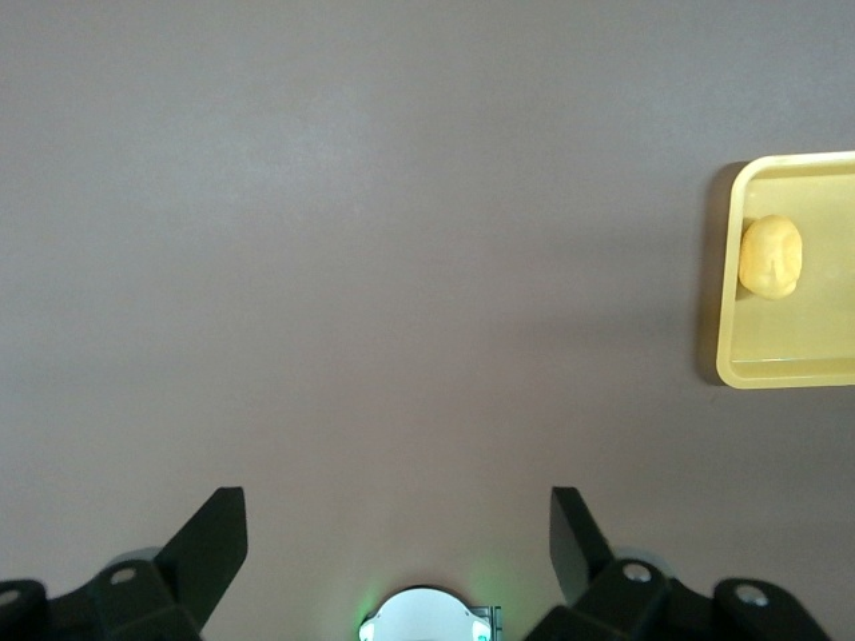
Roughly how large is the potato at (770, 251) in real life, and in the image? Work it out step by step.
True span ≈ 9.0 cm
Edge pixels: (768, 298), (773, 215)
Apparent span = sqrt((773 - 768)^2 + (298 - 215)^2) = 83 px
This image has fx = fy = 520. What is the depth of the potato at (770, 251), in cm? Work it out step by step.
Distance = focal length * true span / apparent span = 520 * 9.0 / 83 = 56.4 cm
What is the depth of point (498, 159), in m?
0.579
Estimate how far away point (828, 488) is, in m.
0.652
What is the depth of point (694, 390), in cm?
63.2
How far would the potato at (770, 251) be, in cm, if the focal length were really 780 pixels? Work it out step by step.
Distance = focal length * true span / apparent span = 780 * 9.0 / 83 = 84.6 cm
